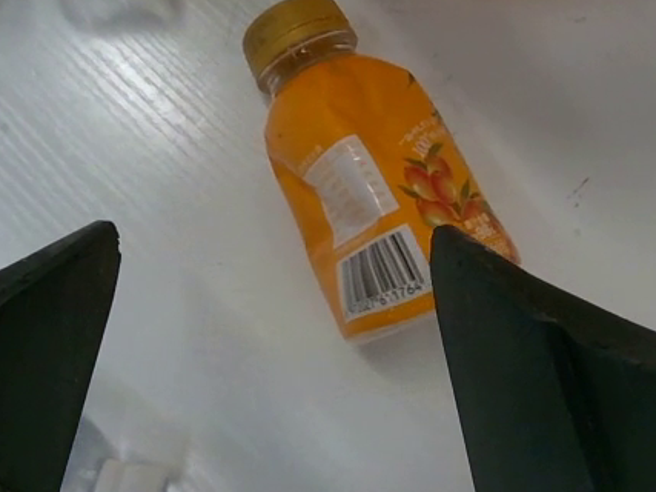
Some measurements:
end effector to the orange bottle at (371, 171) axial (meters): 0.031
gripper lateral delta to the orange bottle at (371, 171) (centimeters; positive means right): +2.8
